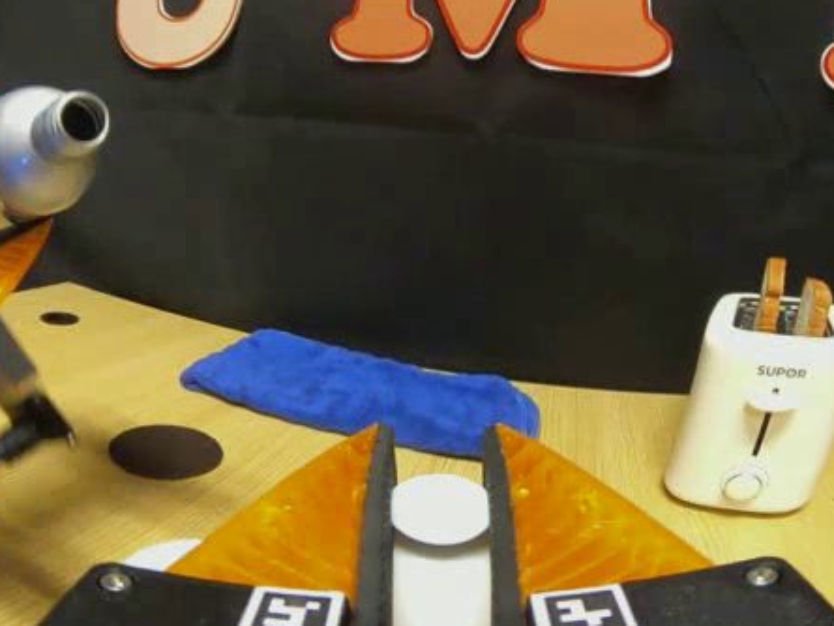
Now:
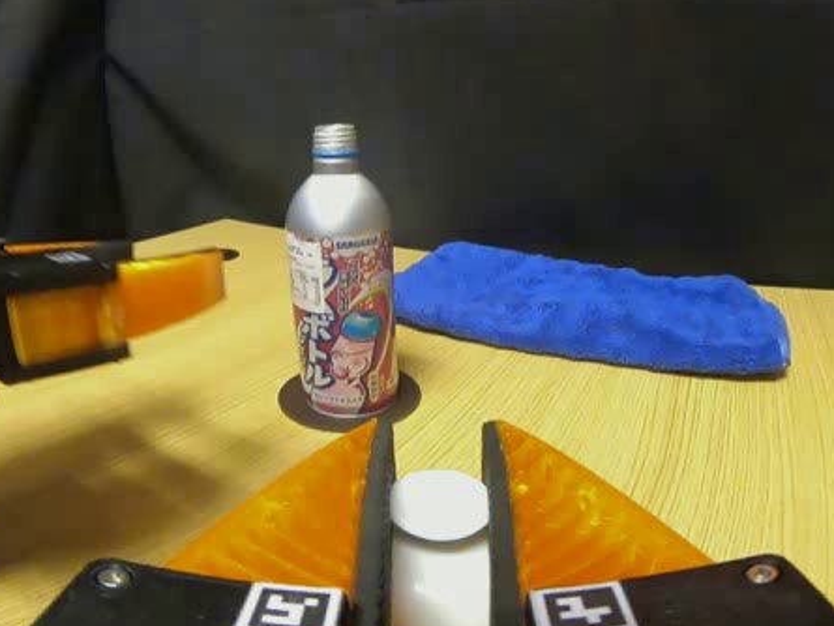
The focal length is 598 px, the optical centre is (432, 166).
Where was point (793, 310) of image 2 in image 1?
[553, 406]
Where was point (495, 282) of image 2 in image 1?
[296, 367]
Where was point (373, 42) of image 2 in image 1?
[209, 143]
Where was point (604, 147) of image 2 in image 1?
[395, 258]
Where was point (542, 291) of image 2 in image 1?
[334, 379]
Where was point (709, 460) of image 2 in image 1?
hidden
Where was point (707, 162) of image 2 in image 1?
[482, 277]
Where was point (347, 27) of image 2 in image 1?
[189, 126]
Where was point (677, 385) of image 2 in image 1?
[434, 464]
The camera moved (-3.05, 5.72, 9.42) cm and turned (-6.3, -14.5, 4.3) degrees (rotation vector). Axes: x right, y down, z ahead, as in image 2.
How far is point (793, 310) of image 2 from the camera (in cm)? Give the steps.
Match in image 1: (553, 406)
Lens distortion: too large to triangulate
Depth by eye ≈ 42.8 cm
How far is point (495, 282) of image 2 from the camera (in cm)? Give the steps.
Match in image 1: (296, 367)
Lens distortion: too large to triangulate
Depth by eye ≈ 52.9 cm
